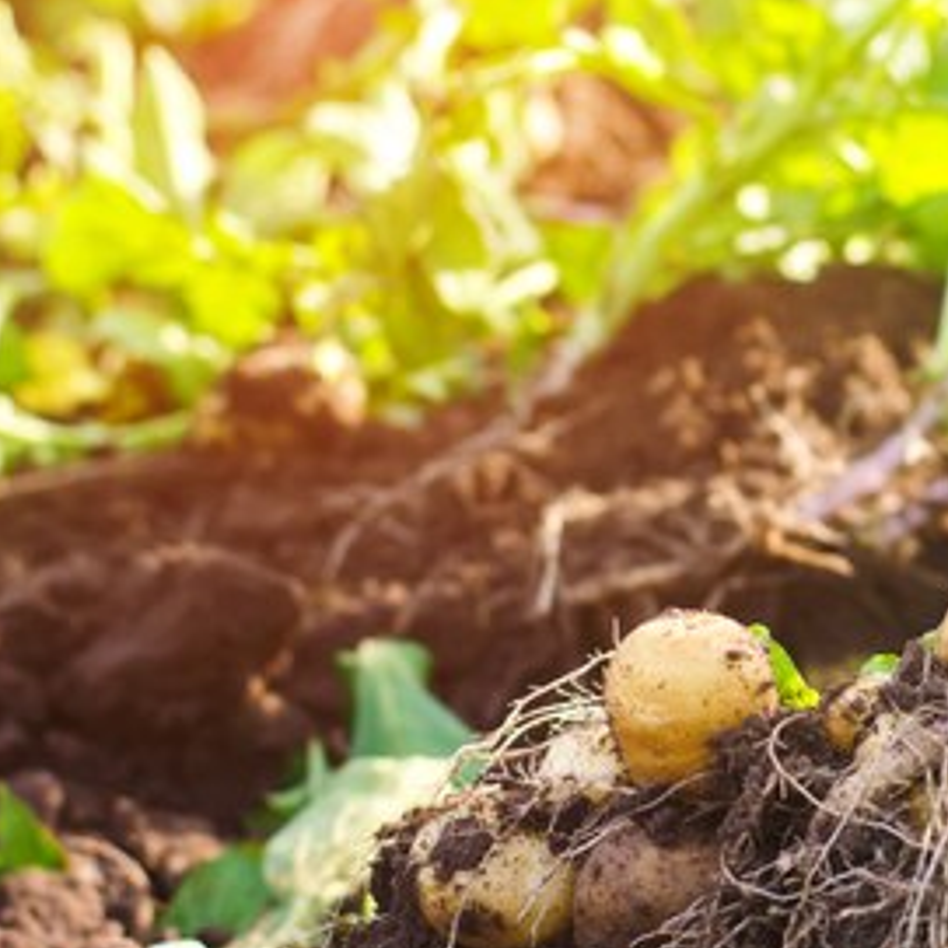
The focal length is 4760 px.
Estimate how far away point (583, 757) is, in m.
1.12
